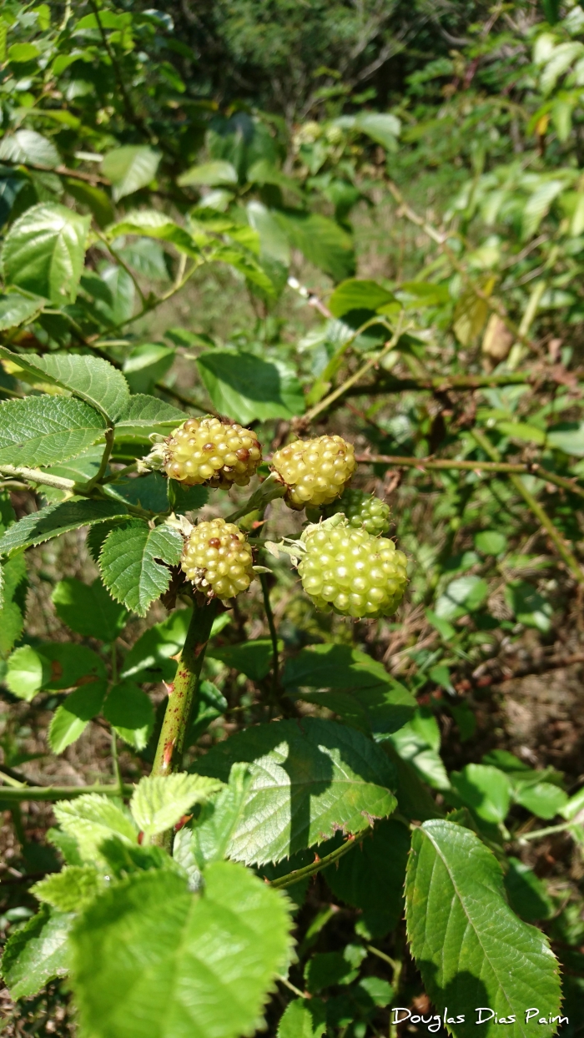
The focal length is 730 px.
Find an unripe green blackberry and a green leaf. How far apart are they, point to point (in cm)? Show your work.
Unripe green blackberry: pixel (352, 571), depth ≈ 11.9 cm
Green leaf: pixel (303, 786), depth ≈ 15.7 cm
Difference in the image plane ≈ 5.0 cm
Depth difference = 15.7 - 11.9 = 3.8 cm
Straight-line distance = √(difference in the image plane² + depth difference²) = √(5.0² + 3.8²) = 6.3 cm
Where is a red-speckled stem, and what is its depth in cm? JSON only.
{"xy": [183, 690], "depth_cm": 13.2}
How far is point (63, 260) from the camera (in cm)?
21.9
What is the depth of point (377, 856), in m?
0.19
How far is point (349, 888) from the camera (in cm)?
18.4
